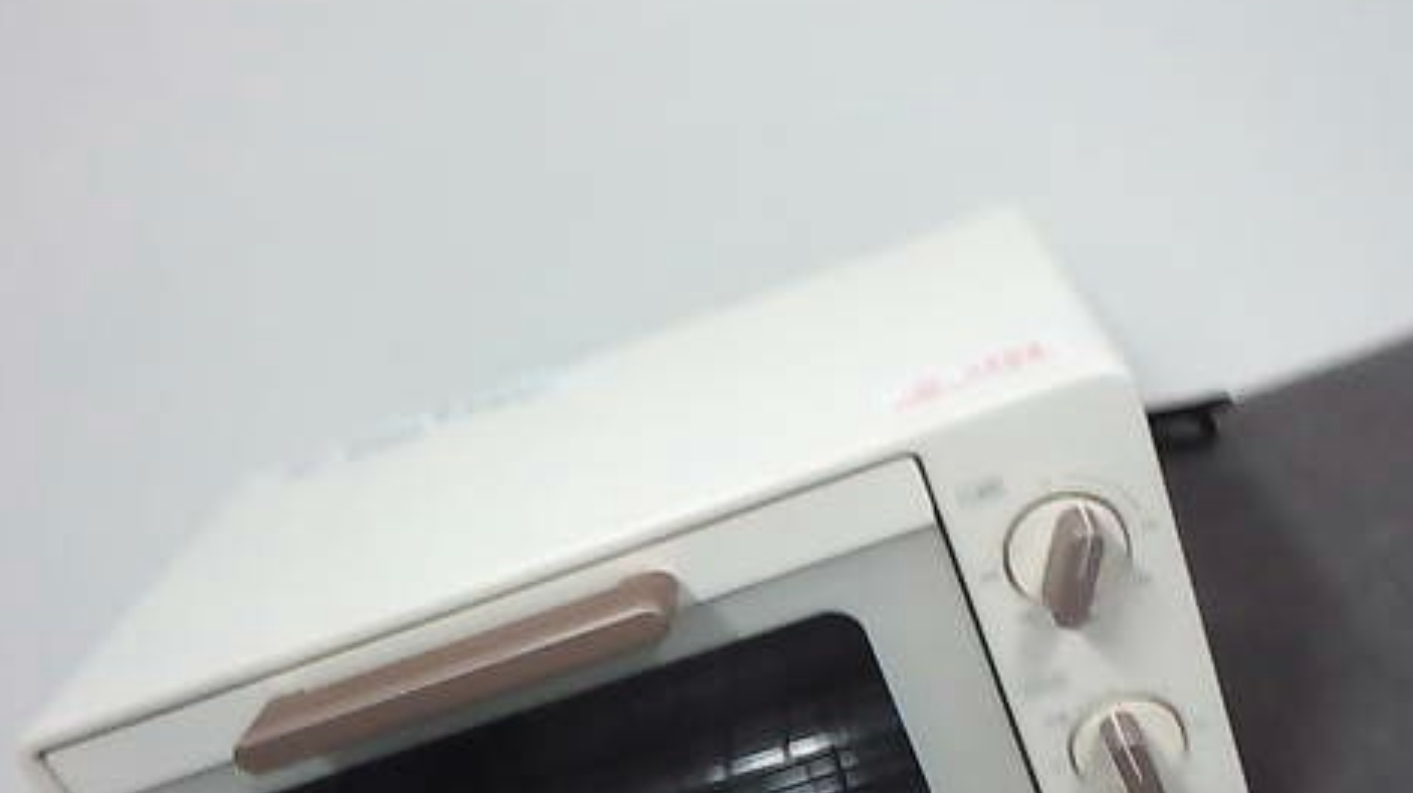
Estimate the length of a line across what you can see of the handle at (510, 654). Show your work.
Actual size ≈ 13.4 cm
Edge pixels: (237, 748), (676, 598)
Apparent size = √((676 − 237)² + (748 − 598)²) = 464 px
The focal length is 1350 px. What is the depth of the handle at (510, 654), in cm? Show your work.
Depth = focal length × actual size / apparent size = 1350 × 13.4 / 464 = 39.0 cm
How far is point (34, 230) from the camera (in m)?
0.717
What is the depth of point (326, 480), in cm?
55.1
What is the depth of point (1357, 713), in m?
0.529
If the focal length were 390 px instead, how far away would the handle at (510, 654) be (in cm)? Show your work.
Depth = focal length × actual size / apparent size = 390 × 13.4 / 464 = 11.3 cm
